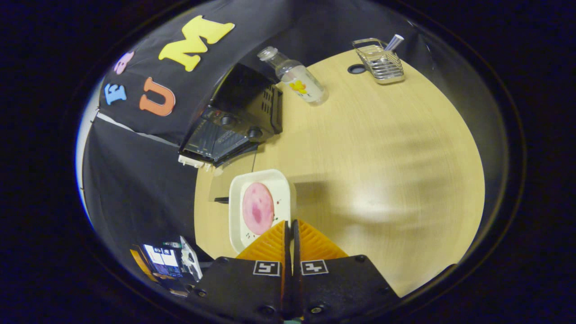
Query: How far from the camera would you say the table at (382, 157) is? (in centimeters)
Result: 18.8
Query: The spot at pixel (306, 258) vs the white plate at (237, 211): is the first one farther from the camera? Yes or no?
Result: no
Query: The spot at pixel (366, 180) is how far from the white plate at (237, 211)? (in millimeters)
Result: 215
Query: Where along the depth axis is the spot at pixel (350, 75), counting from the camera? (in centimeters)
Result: 27.0
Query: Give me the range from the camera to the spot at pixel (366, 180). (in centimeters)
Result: 19.6
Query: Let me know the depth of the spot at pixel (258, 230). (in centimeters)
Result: 18.3
